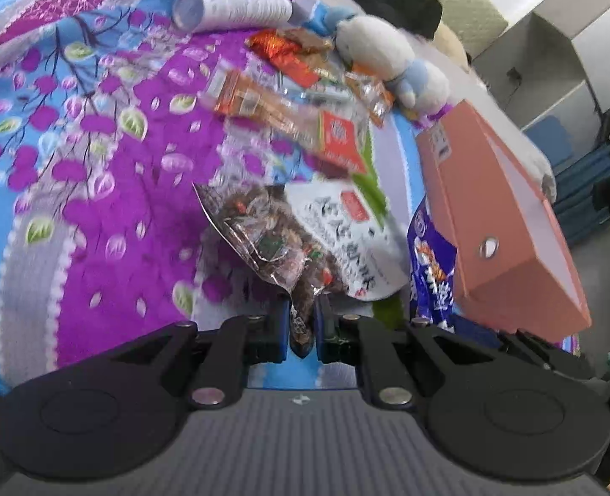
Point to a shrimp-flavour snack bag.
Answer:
(303, 233)

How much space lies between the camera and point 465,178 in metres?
0.363

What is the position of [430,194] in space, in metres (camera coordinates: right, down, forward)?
(0.173, -0.073, 0.408)

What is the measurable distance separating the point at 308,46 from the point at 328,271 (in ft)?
1.212

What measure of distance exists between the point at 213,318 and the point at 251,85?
235mm

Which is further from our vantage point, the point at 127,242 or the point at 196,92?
the point at 196,92

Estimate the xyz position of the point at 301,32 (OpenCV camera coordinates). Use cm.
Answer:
(-0.5, -32.8, 40.4)

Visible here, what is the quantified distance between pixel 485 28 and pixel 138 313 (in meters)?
2.363

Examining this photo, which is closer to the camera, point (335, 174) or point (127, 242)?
point (127, 242)

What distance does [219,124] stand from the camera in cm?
24.0

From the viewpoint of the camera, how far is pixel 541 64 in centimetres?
153.0

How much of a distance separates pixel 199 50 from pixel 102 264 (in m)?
0.242

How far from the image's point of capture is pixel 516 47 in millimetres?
1531

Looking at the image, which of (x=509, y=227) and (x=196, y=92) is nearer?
(x=196, y=92)

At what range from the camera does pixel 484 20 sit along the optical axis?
4.665 feet

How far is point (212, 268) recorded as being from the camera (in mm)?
187

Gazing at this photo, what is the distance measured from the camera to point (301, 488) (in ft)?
0.127

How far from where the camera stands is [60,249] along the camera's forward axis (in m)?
0.134
